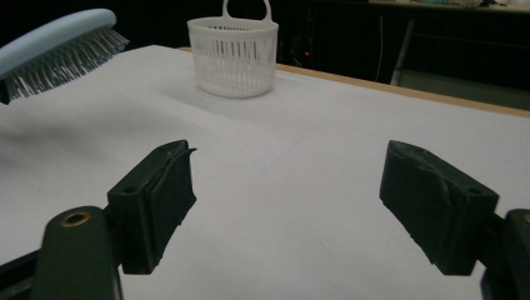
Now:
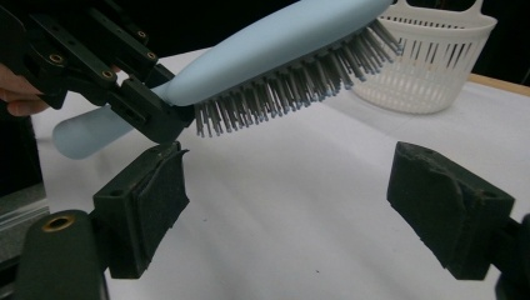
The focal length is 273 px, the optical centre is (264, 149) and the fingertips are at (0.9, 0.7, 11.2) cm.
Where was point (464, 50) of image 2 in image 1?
[263, 46]
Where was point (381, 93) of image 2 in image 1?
[218, 85]
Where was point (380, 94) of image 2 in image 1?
[217, 86]
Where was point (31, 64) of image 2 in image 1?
out of view
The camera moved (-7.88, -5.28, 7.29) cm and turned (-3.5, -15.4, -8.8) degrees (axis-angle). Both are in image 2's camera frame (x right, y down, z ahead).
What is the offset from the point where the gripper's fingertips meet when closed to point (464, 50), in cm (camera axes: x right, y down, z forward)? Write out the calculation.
Match in image 1: (263, 46)
Lens distortion: small
Without the rotation = (263, 46) rotated by (3.5, 15.4, 8.8) degrees = (357, 28)
Shift in x = 357 - 464 = -107 px
Pixels from centre = 357 - 264 = 93 px
Depth = (focal length · move right - pixels from centre · move ahead) / shift = (273 · (-7.88) - 93 · 7.29) / (-107) = (-2151.24 - 677.97) / (-107) = -2829.21 / (-107) = 26.4 cm
Right of the camera ≈ 19.6 cm
Down from the camera ≈ -9.7 cm
Offset = (right, down, depth) - fingertips = (19.6, -9.7, 26.4) - (0.9, 0.7, 11.2) = (18.7, -10.4, 15.2) cm
Would the fingertips close on that exact spot? no
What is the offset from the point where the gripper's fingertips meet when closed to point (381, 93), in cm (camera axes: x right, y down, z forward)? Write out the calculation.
Match in image 1: (218, 85)
Lens distortion: small
Without the rotation = (218, 85) rotated by (3.5, 15.4, 8.8) degrees = (303, 67)
Shift in x = 303 - 381 = -78 px
Pixels from centre = 303 - 264 = 39 px
Depth = (focal length · move right - pixels from centre · move ahead) / shift = (273 · (-7.88) - 39 · 7.29) / (-78) = (-2151.24 - 284.31) / (-78) = -2435.55 / (-78) = 31.2 cm
Right of the camera ≈ 13.5 cm
Down from the camera ≈ -6.5 cm
Offset = (right, down, depth) - fingertips = (13.5, -6.5, 31.2) - (0.9, 0.7, 11.2) = (12.6, -7.2, 20.0) cm
Would the fingertips close on that exact spot? no
